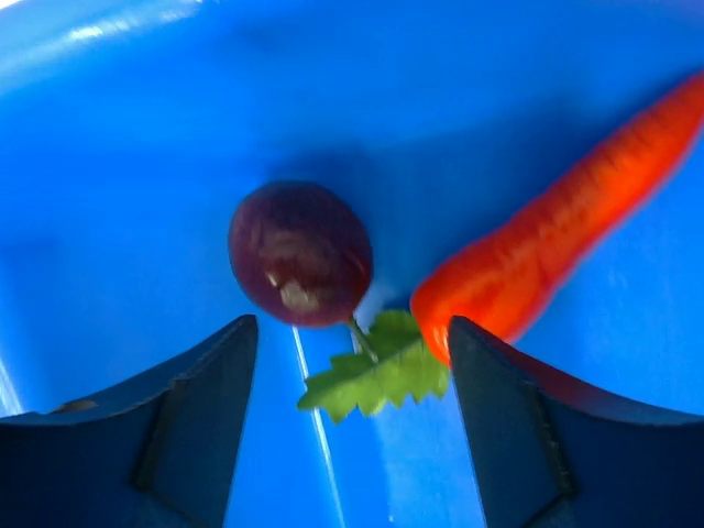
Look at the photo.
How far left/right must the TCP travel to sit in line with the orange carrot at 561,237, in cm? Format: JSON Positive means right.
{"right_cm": 7.7}
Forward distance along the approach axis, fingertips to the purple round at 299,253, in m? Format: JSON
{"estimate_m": 0.028}
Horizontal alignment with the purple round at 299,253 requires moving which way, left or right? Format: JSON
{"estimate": "left"}
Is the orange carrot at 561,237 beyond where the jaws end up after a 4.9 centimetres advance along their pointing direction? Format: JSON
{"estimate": false}
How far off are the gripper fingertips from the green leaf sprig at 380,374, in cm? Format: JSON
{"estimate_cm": 4.6}
